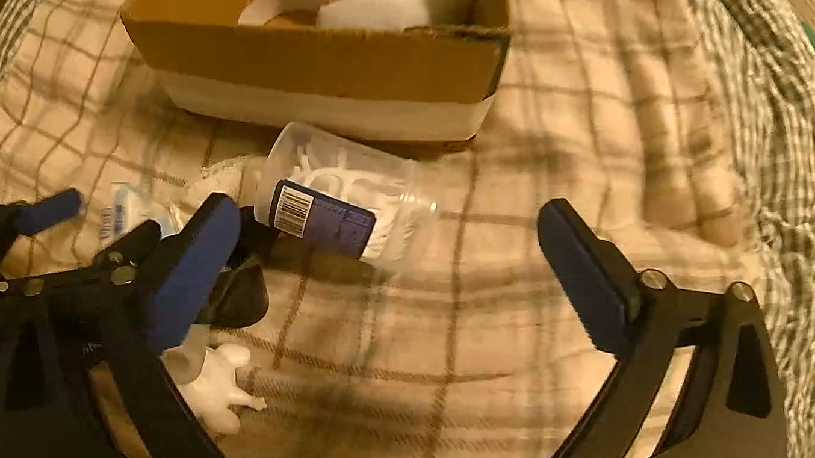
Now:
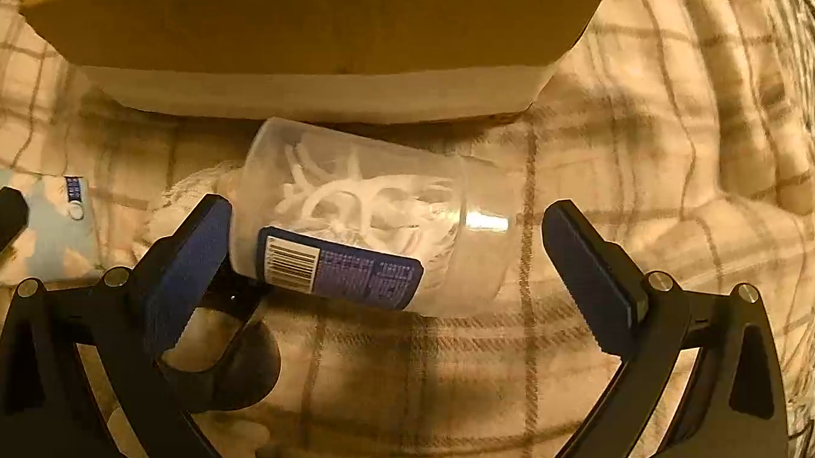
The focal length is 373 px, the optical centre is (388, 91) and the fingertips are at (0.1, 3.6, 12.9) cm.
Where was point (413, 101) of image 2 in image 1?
[386, 122]
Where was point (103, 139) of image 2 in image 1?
[153, 129]
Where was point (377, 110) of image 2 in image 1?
[362, 126]
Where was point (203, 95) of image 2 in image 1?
[241, 104]
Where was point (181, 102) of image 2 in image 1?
[223, 107]
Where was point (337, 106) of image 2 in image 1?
[334, 120]
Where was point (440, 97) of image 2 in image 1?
[404, 122]
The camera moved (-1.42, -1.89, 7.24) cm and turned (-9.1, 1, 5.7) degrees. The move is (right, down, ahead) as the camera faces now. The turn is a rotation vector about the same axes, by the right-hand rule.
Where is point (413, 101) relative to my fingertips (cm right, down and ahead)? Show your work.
Match in image 1: (386, 122)
Lens distortion: small
Corrected for the turn = (386, 122) rotated by (9.1, -1, -5.7) degrees = (380, 63)
Disparity in y = 63 − 101 = -38 px
Pixels from centre = 63 − 91 = -28 px
Depth = (focal length × move down − pixels from centre × move ahead) ÷ disparity = (373 × (-1.89) − (-28) × 7.24) ÷ (-38) = (-704.97 − (-202.72)) ÷ (-38) = -502.25 ÷ (-38) = 13.2 cm
Right of the camera = (x − centre x) × depth ÷ focal length = (413 − 388) × 13.2 ÷ 373 = 0.9 cm
Down from the camera = (y − centre y) × depth ÷ focal length = (101 − 91) × 13.2 ÷ 373 = 0.4 cm
From the fingertips = (right, down, depth) − fingertips = (0.9, 0.4, 13.2) − (0.1, 3.6, 12.9) = (0.8, -3.2, 0.3) cm
Between the fingers? no
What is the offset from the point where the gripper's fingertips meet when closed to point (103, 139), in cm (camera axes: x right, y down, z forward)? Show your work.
Match in image 1: (153, 129)
Lens distortion: too large to triangulate
Depth by eye ≈ 17.2 cm
Right of the camera ≈ -17.0 cm
Down from the camera ≈ 2.9 cm
From the fingertips = (right, down, depth) − fingertips = (-17.0, 2.9, 17.2) − (0.1, 3.6, 12.9) = (-17.1, -0.7, 4.3) cm
Between the fingers? no
